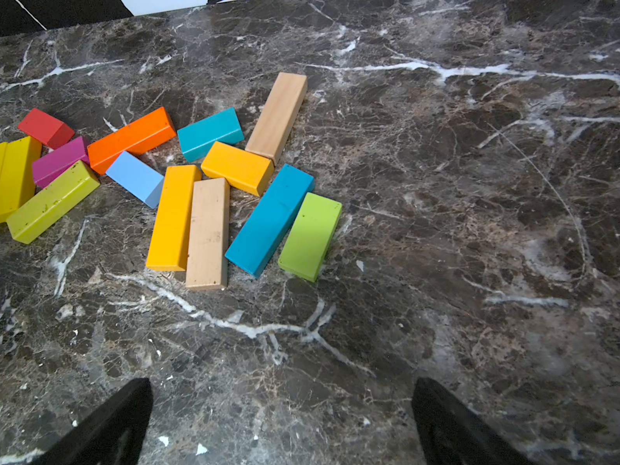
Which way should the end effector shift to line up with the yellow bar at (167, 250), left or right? left
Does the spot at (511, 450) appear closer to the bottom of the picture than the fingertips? yes
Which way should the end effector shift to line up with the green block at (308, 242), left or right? right
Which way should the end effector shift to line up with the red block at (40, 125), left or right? left
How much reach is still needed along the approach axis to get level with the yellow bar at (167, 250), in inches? 5.0 inches
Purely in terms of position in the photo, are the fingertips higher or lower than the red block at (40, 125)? lower
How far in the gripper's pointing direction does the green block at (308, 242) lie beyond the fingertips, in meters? 0.115 meters
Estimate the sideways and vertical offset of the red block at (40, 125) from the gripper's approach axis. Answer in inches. 10.9 inches left and 2.5 inches up
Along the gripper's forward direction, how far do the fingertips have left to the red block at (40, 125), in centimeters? 25.9 centimeters
